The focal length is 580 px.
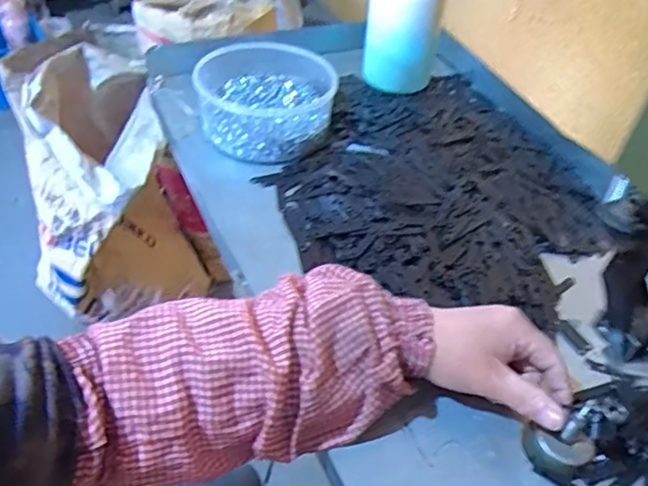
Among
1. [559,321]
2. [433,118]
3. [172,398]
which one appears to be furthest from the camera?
[433,118]

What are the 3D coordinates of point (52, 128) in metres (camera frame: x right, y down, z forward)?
(-0.476, -0.201, 1.058)

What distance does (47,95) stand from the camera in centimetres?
109.8

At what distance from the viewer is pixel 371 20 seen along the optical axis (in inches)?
29.03

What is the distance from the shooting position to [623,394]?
45.1cm

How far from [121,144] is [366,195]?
80.3cm

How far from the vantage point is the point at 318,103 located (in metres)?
0.633

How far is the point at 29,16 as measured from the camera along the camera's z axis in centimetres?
212.1

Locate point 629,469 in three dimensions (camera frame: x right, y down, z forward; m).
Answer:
(0.216, 0.161, 0.401)

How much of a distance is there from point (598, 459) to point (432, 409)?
121 millimetres

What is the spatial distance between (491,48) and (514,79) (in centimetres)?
13.2

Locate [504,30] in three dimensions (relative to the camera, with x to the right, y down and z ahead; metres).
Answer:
(0.557, -0.655, 1.771)

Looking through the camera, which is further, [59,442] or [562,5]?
[562,5]

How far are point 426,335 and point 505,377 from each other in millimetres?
60

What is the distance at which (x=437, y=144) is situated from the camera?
0.655m

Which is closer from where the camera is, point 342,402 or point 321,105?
point 342,402

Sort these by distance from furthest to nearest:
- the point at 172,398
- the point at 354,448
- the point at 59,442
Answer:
the point at 354,448, the point at 172,398, the point at 59,442

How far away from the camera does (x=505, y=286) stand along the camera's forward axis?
0.505m

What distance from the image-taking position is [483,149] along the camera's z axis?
652mm

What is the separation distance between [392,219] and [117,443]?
30.4 centimetres

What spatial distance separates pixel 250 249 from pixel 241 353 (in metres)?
0.169

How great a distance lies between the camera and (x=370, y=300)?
1.328 ft

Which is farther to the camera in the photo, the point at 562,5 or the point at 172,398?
the point at 562,5
